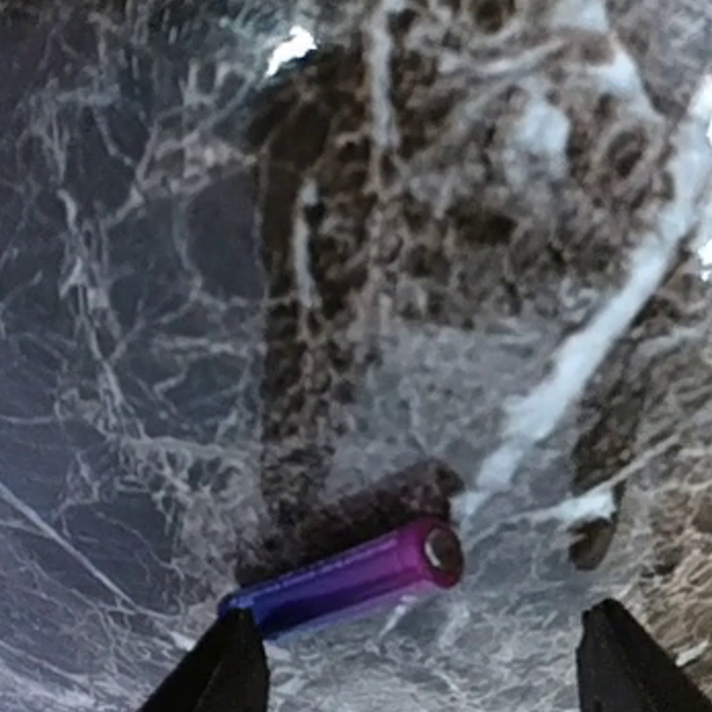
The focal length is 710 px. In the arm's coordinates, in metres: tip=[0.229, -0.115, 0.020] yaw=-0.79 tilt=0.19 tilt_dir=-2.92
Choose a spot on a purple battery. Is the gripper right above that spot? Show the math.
Purple battery: at (413, 561)
Going straight down, the gripper lands at: (429, 586)
Offset right in the image ≈ -0.002 m
Offset up in the image ≈ 0.021 m
Image right, in the arm's axes = (cos(yaw), sin(yaw)) = (cos(-0.79), sin(-0.79)) = (0.704, -0.710)
Image up, in the arm's axes = (-sin(yaw), cos(yaw)) = (0.710, 0.704)
Move = offset right * image right + offset up * image up = -0.002 * (0.704, -0.710) + 0.021 * (0.710, 0.704) = (0.014, 0.016) m
Goal = tip + move = (0.229, -0.115) + (0.014, 0.016) = (0.243, -0.099) m
Length of the move = sqrt(0.014^2 + 0.016^2) = 0.021 m
Lined up (within 0.02 m)? 0.021 >= 0.02, so no
